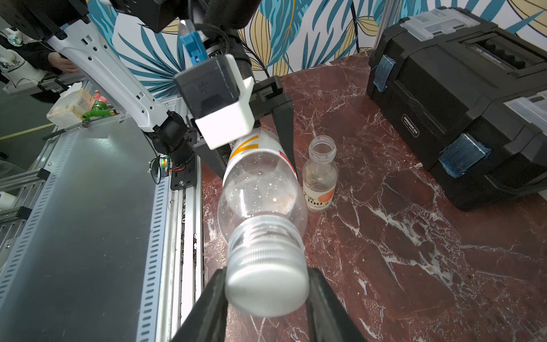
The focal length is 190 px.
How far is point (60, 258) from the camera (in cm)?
47.6
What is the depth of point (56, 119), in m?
0.71
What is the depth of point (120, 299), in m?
0.41
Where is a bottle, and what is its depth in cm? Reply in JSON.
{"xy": [320, 171], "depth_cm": 31.7}
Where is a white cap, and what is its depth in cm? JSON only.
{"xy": [266, 289], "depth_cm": 7.8}
